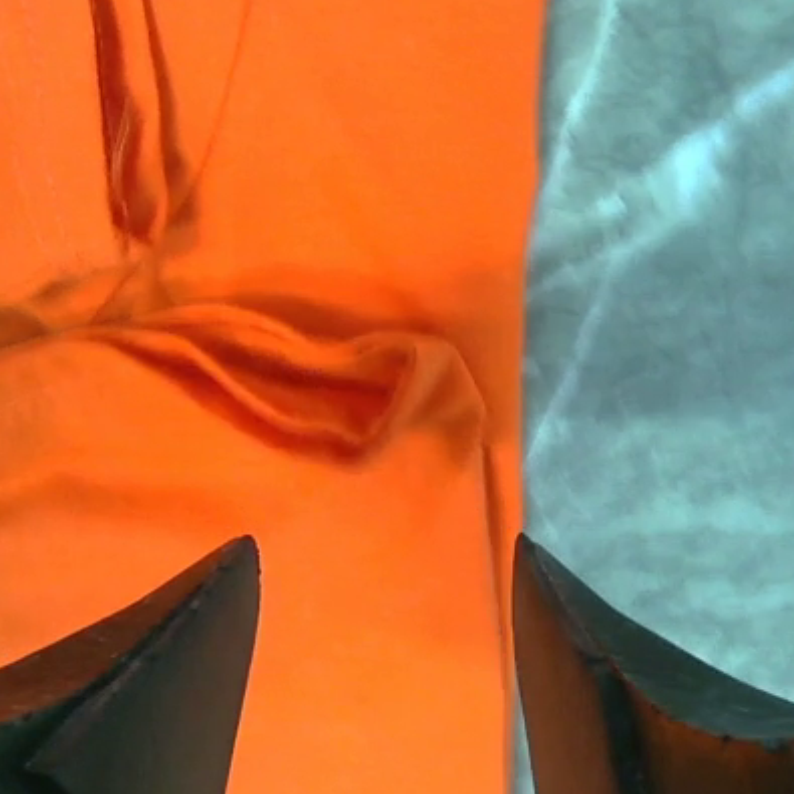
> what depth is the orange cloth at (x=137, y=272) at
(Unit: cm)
17.2 cm
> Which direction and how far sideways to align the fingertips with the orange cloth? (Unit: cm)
5.4 cm to the left
